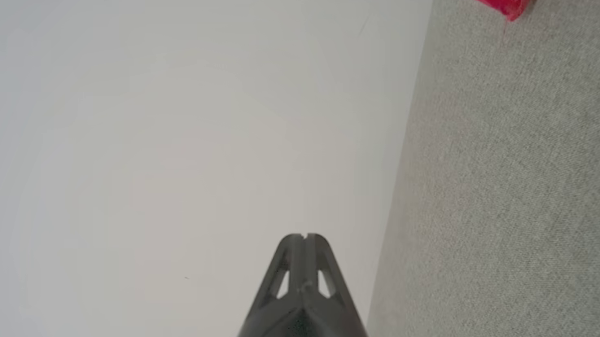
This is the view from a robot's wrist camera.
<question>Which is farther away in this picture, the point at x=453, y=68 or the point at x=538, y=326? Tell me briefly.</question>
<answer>The more distant is the point at x=453, y=68.</answer>
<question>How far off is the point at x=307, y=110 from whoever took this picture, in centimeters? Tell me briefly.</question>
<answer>It's 56.8 centimetres away.</answer>
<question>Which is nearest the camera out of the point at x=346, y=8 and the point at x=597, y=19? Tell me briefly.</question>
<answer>The point at x=597, y=19, by the look of it.</answer>
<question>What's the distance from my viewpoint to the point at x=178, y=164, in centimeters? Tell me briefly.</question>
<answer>I'd say 59.1 centimetres.</answer>
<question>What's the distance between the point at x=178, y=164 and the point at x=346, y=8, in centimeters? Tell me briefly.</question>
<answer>It's about 32.3 centimetres.</answer>
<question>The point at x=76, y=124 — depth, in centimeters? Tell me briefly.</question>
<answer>Approximately 56.3 centimetres.</answer>
